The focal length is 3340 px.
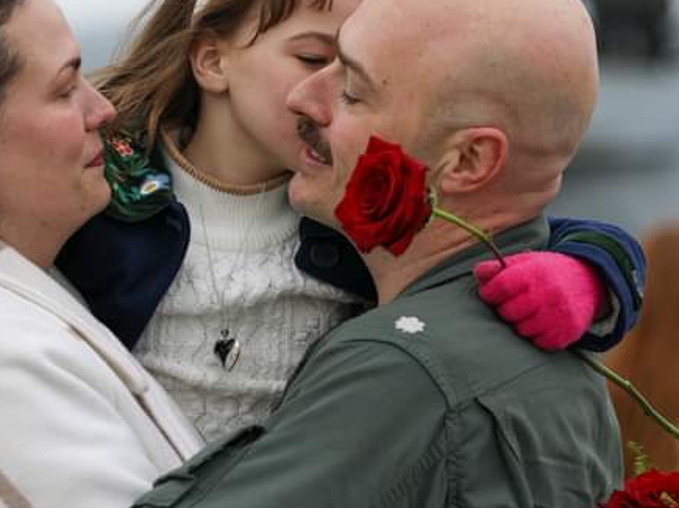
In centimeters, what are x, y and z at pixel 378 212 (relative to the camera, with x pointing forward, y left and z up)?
(372, -4, 5)

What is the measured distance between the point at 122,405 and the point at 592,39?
0.74m

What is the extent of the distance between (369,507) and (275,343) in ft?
3.74

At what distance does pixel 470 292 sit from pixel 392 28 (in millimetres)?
339

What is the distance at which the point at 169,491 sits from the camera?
363 centimetres

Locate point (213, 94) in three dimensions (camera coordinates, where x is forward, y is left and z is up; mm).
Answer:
(4936, 187, 237)

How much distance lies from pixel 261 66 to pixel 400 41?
25.9 inches

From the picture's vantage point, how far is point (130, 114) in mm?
4996

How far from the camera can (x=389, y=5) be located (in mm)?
4150

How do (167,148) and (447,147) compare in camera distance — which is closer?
(447,147)

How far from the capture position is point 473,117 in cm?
404

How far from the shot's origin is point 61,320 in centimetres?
407

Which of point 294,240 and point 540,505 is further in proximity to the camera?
point 294,240

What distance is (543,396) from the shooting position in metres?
3.98

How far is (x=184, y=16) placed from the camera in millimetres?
5095

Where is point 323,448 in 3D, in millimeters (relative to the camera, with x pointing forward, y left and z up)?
(3617, 17, -211)

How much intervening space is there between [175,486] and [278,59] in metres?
1.20

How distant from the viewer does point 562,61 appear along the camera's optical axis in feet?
13.3

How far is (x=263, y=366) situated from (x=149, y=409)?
22.1 inches

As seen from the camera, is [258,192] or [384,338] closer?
[384,338]

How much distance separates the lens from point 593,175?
1838cm
